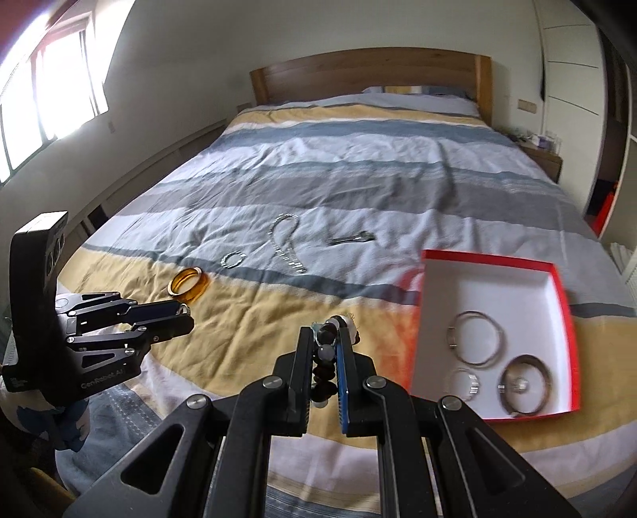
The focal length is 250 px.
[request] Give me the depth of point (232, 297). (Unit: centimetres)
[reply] 35.1 cm
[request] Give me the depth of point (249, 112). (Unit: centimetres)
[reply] 143.7 cm
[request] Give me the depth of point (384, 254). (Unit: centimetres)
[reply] 35.8 cm
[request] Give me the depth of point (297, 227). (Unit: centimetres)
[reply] 45.0 cm
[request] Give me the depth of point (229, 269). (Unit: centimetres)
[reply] 39.4 cm
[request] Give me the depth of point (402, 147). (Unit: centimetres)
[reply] 69.6 cm
